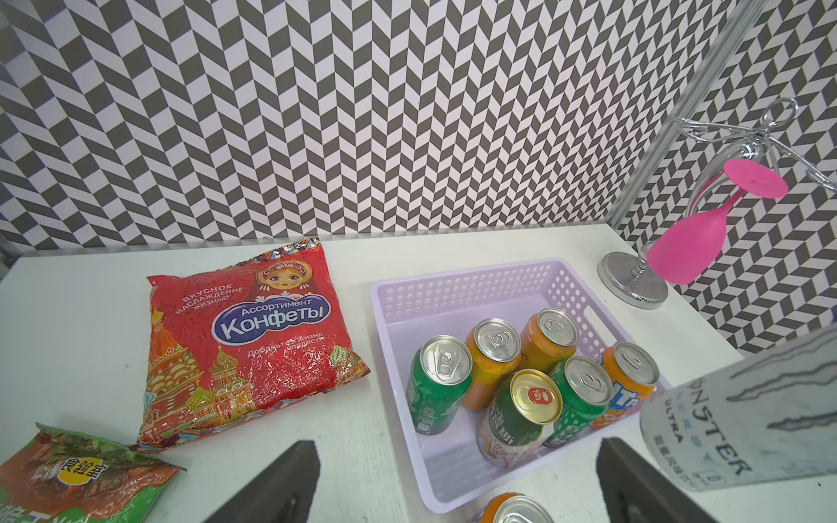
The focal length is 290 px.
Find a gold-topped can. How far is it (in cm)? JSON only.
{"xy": [524, 409], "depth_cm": 29.1}
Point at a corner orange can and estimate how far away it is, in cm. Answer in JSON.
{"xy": [629, 364], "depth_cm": 34.8}
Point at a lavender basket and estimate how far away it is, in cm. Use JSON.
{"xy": [428, 306], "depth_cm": 47.0}
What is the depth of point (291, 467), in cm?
7.9
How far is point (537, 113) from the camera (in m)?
0.569
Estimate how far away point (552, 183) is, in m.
0.703
